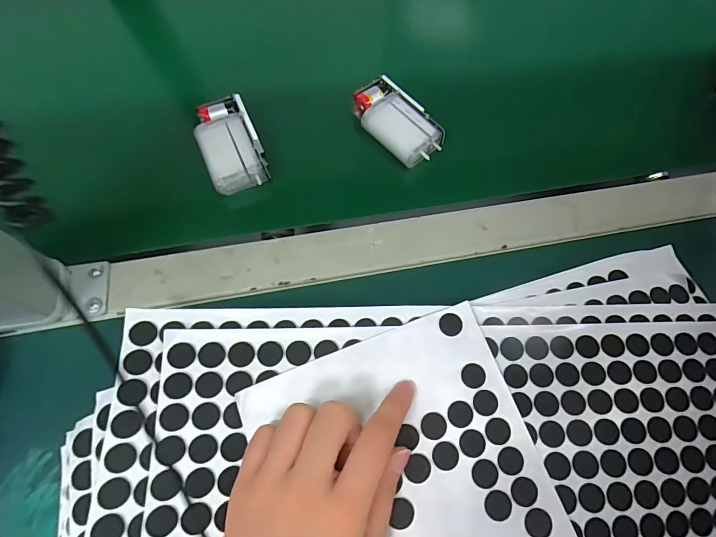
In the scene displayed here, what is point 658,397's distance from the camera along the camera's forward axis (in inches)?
9.26

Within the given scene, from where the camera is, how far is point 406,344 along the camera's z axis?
247 mm

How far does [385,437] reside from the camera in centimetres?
20.5

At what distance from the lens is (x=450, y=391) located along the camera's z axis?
236 millimetres

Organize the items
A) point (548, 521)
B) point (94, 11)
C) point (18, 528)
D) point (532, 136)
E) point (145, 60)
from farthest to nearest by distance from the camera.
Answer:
point (532, 136)
point (145, 60)
point (94, 11)
point (18, 528)
point (548, 521)

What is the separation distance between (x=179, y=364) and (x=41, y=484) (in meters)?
0.107

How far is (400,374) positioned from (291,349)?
0.221 ft

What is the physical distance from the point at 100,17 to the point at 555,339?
649mm

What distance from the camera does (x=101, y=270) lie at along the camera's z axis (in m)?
0.297

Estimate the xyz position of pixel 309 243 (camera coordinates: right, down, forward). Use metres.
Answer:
(-0.034, -0.019, 0.304)

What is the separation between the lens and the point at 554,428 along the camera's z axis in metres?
0.231

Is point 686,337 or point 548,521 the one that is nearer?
point 548,521

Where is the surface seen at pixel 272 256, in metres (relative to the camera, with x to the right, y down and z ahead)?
(-0.060, -0.009, 0.301)

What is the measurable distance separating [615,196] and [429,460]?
258mm

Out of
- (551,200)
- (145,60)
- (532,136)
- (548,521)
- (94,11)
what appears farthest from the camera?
(532,136)

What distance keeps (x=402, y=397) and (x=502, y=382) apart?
0.211 feet

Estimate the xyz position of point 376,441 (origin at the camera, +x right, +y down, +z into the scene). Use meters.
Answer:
(0.010, 0.087, 0.203)

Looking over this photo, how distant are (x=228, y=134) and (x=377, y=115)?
11.7 cm

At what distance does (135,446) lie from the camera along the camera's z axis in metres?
0.235

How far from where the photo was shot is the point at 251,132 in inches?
12.75

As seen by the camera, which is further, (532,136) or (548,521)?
(532,136)

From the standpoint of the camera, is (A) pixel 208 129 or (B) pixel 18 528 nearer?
(B) pixel 18 528

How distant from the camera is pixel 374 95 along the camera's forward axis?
1.100 feet
